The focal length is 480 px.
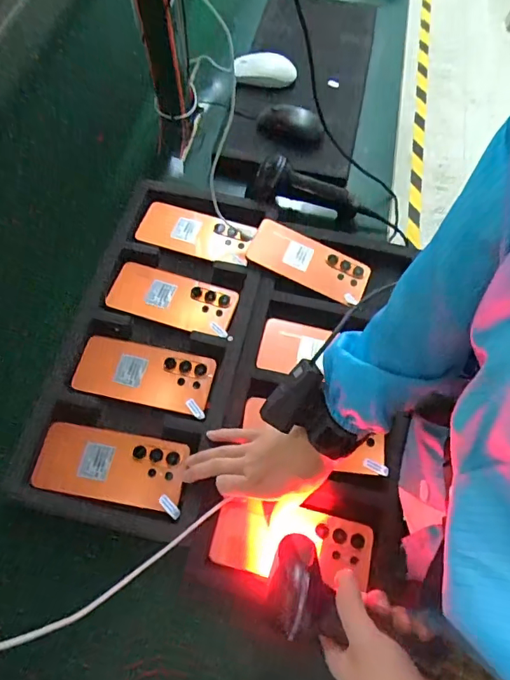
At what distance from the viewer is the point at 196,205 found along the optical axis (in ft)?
2.344

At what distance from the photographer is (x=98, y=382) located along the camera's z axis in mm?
596

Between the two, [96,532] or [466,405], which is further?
[96,532]

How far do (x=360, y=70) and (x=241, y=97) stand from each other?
9.00 inches

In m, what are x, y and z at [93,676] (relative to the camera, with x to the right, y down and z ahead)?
(-0.157, 0.326, 0.464)

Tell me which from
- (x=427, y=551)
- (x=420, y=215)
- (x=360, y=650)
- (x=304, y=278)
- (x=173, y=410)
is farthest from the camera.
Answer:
(x=420, y=215)

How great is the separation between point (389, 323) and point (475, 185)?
118 millimetres

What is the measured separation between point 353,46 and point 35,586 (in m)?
0.986

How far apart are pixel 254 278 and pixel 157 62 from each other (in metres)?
0.346

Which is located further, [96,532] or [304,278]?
[304,278]

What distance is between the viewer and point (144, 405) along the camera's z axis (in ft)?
1.923

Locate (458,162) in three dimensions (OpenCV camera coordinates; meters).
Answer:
(0.720, -0.628, 1.690)

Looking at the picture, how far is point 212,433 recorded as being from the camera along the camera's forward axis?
55.0cm

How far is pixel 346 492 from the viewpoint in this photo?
550 millimetres

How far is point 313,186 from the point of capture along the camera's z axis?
2.328 feet

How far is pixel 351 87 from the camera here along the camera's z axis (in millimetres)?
830

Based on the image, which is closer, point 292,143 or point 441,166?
point 292,143

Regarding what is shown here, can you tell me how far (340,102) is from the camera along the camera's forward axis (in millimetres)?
843

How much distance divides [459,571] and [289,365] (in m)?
0.349

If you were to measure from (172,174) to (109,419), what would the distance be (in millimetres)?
431

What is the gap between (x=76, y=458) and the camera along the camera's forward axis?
55.5cm

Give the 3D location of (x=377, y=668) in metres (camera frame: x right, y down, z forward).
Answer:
(0.091, 0.244, 0.354)

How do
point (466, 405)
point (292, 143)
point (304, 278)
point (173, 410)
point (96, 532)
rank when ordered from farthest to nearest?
point (292, 143), point (304, 278), point (173, 410), point (96, 532), point (466, 405)
